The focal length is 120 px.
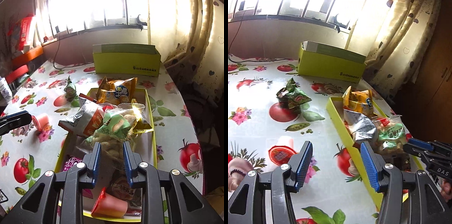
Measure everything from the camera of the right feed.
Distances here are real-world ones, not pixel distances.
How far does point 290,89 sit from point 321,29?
513 millimetres

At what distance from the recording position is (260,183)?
0.186 ft

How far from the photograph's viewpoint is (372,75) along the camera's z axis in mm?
849

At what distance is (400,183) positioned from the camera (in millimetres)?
56

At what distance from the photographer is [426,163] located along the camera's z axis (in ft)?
0.43

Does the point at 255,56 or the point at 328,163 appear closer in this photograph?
the point at 328,163

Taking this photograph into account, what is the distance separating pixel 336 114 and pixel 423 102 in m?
0.92

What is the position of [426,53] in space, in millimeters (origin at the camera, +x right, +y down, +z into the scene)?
(773, -519, 731)

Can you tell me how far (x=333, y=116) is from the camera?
26.9cm

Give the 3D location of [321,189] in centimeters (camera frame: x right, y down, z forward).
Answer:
(-2.8, 12.3, 15.4)

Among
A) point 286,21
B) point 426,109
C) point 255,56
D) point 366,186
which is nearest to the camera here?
point 366,186

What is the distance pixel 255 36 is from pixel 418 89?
1.24 metres

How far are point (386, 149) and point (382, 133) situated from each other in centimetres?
3.4

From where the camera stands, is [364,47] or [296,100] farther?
[364,47]

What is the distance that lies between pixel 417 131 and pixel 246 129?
3.660 feet

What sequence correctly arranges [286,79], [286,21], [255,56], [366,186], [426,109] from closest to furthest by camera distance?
[366,186] → [286,79] → [286,21] → [255,56] → [426,109]

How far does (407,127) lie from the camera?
943 millimetres

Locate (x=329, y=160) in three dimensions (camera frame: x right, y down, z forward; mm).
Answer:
(-19, 88, 201)

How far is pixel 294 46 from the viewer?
0.55 metres

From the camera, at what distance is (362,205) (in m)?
0.15

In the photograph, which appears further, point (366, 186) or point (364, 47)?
point (364, 47)

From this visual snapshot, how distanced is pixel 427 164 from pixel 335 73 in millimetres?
426

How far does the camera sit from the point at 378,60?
2.197 ft
